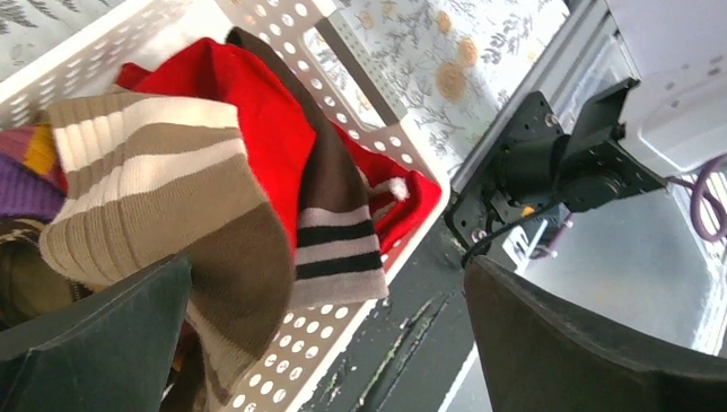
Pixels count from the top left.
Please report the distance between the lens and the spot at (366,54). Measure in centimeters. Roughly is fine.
approximately 30 cm
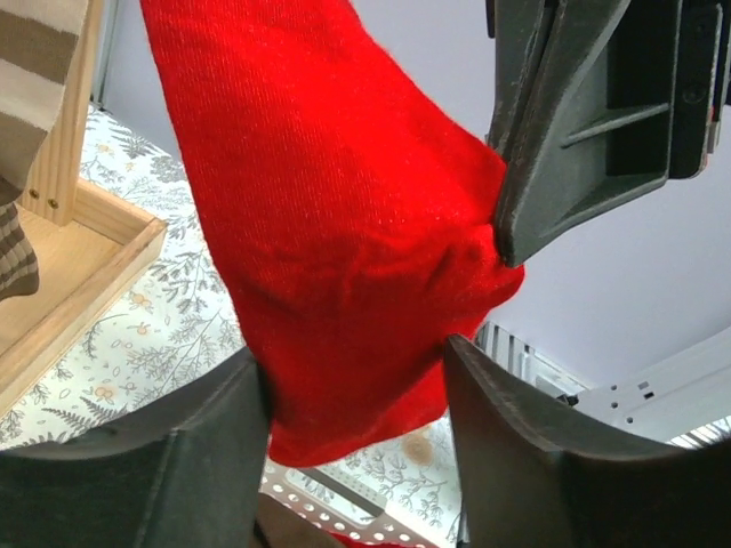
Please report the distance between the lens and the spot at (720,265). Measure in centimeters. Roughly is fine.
approximately 67 cm
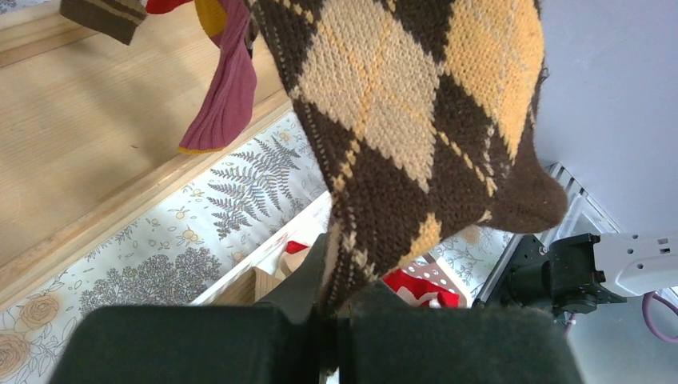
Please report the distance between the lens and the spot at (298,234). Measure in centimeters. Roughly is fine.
approximately 43 cm
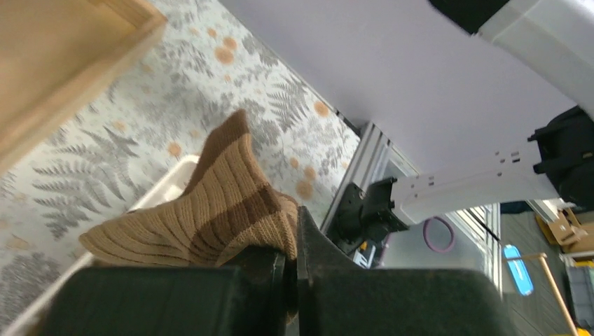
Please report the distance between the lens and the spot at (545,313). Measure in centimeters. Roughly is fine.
approximately 279 cm
